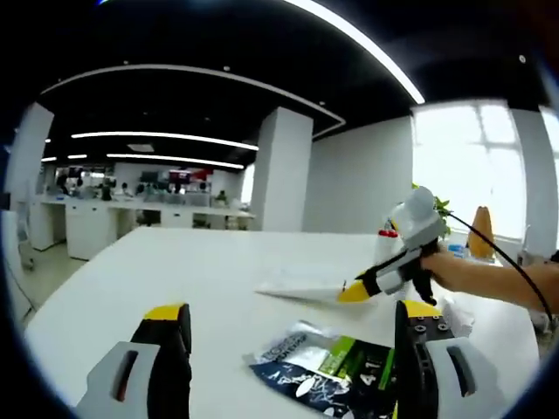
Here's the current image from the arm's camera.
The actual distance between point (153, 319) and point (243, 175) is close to 5.430 m.
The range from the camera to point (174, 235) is 0.636 m.
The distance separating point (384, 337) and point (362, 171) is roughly 3.035 m.
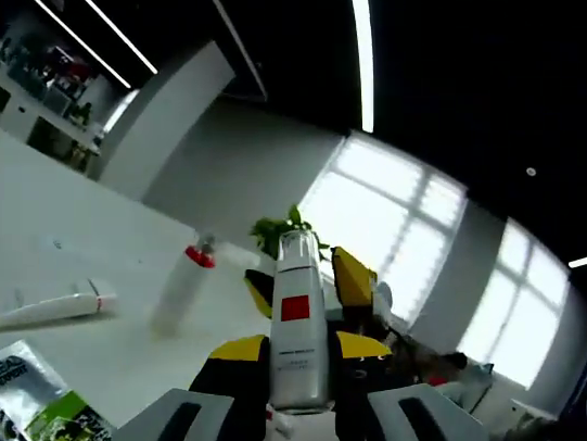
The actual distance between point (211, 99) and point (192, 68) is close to 0.554 m.
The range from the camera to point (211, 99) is 2.661 m.
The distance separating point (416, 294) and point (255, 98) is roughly 3.458 m.
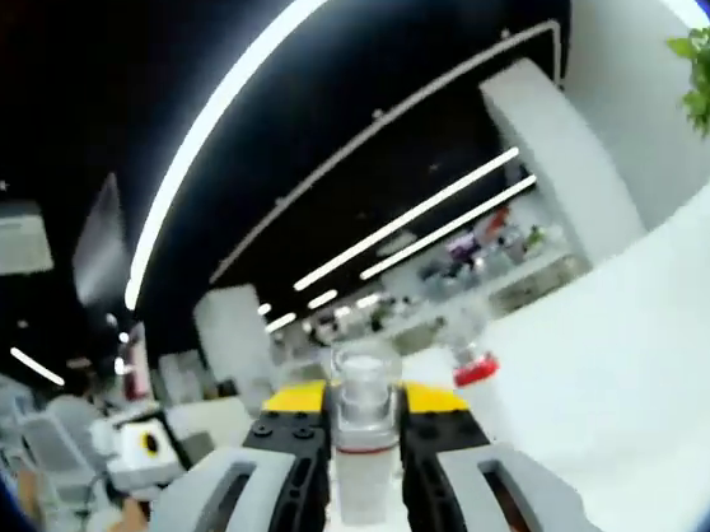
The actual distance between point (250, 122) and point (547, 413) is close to 2.668 m.
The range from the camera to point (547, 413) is 0.220 m.
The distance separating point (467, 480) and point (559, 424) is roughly 0.263 m.
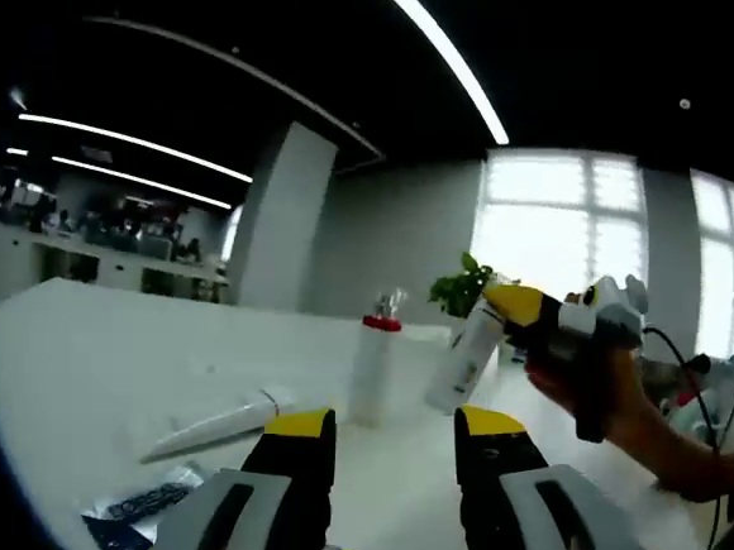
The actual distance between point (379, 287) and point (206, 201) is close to 3.755 m.
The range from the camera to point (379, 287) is 3.086 m.
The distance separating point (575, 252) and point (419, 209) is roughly 1.720 m.
